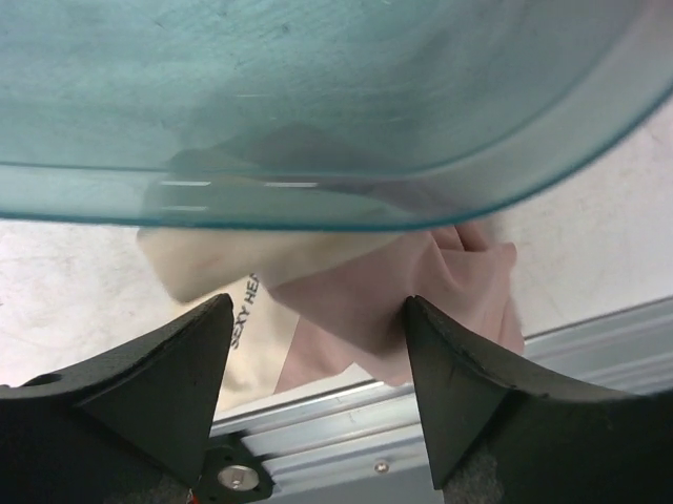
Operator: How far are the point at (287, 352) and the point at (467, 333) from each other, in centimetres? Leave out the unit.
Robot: 12.3
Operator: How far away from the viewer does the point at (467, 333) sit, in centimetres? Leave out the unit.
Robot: 10.6
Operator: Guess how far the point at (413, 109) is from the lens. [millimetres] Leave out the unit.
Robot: 177
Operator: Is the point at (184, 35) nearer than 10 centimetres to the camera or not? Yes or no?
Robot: no
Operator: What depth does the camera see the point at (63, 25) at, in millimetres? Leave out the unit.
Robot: 168
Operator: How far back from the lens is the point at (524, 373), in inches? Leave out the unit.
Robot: 3.1
